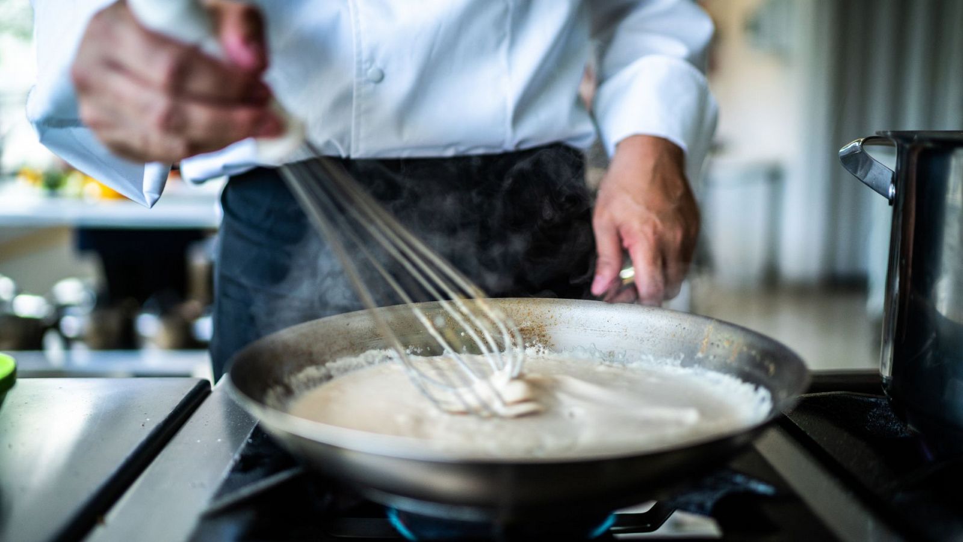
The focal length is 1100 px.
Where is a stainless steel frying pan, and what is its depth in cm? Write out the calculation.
Position in the image: (513, 477)
Opposite edges: (248, 410), (801, 391)
Size in pixels = √((801 - 248)² + (410 - 391)²) = 553 px
True size ≈ 29.3 cm
Distance = focal length × true size / size in pixels = 1100 × 29.3 / 553 = 58.3 cm
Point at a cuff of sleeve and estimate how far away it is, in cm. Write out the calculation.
Position in the image: (659, 106)
Opposite edges: (597, 91), (715, 120)
Size in pixels = √((715 - 597)² + (120 - 91)²) = 122 px
True size ≈ 11.5 cm
Distance = focal length × true size / size in pixels = 1100 × 11.5 / 122 = 103.7 cm
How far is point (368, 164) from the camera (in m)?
0.96
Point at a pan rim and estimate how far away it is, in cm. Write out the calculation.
Position in the image: (427, 452)
Opposite edges: (234, 399), (807, 385)
Size in pixels = √((807 - 234)² + (399 - 385)²) = 573 px
True size ≈ 28.7 cm
Distance = focal length × true size / size in pixels = 1100 × 28.7 / 573 = 55.1 cm
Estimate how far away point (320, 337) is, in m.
0.79
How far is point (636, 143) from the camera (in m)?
1.00
